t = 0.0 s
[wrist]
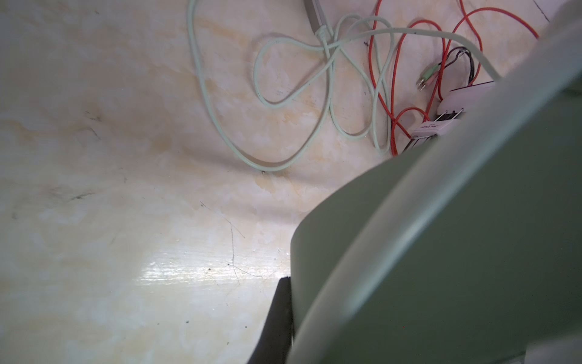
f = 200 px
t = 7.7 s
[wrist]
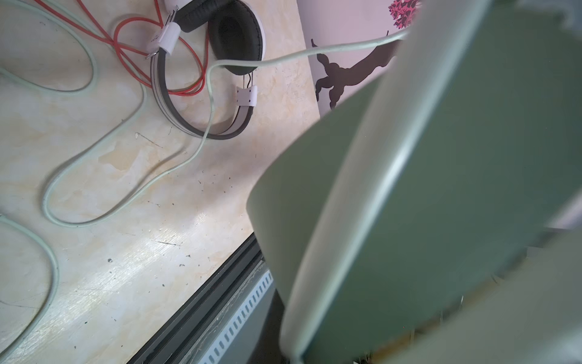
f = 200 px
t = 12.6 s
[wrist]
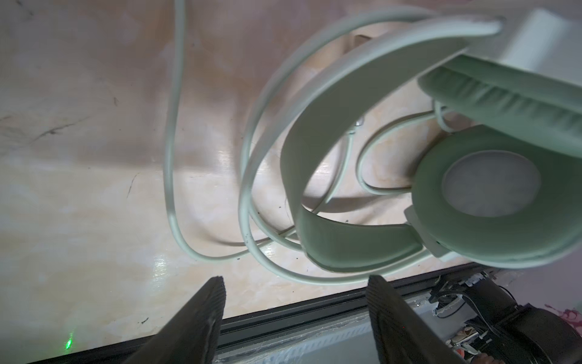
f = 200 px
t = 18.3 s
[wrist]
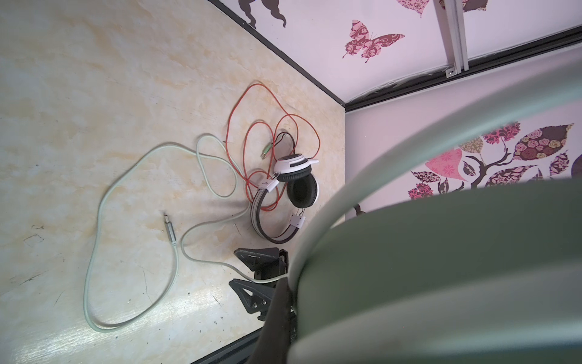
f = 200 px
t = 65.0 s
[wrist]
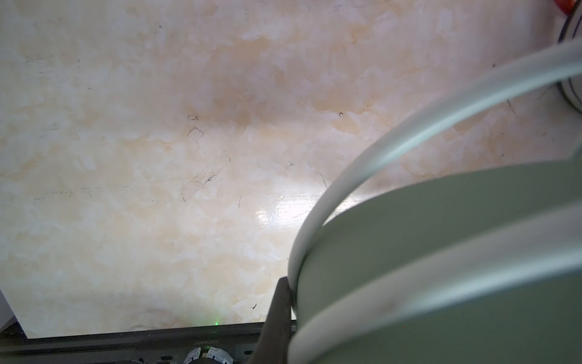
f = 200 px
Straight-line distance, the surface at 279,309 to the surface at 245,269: 18 cm.
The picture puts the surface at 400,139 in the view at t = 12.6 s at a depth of 17 cm.
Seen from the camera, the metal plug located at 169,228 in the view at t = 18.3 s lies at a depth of 36 cm.
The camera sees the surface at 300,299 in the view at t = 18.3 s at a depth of 8 cm.
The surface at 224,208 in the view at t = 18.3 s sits 45 cm from the camera.
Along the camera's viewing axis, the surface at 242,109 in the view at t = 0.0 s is 20 cm out.
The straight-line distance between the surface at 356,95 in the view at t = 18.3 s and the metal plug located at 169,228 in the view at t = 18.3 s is 86 cm.
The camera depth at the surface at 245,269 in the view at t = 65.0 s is 24 cm.
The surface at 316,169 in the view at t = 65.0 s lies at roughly 21 cm from the camera.
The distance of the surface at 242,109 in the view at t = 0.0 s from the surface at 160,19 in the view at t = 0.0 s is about 9 cm.
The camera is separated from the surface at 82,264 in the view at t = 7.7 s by 22 cm.
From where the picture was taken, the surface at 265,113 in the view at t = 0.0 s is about 21 cm away.
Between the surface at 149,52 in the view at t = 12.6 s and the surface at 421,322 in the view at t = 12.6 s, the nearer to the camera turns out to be the surface at 421,322 in the view at t = 12.6 s.
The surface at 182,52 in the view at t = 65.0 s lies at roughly 18 cm from the camera.
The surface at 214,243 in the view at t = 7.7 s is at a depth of 36 cm.
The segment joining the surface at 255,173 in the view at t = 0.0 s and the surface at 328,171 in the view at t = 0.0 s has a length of 9 cm.
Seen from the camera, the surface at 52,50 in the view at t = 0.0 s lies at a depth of 15 cm.
